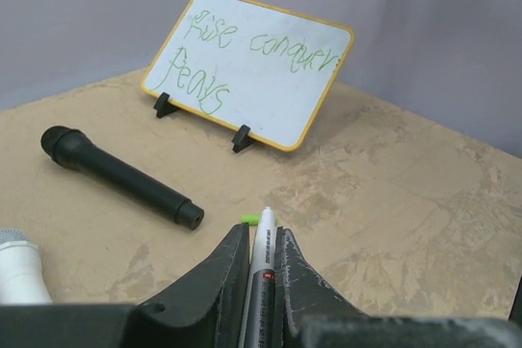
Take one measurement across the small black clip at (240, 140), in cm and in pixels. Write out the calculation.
True size ≈ 3.4 cm
Endpoints: (232, 149), (249, 132)
Size in the image = sqrt((249 - 232)^2 + (149 - 132)^2) = 24 px
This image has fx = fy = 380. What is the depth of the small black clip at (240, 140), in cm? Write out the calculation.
Distance = focal length * true size / size in the image = 380 * 3.4 / 24 = 53.8 cm
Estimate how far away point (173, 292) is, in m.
0.08
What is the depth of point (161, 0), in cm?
72.5
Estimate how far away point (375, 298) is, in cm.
37.9
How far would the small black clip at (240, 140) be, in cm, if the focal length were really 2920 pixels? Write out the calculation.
Distance = focal length * true size / size in the image = 2920 * 3.4 / 24 = 413.7 cm
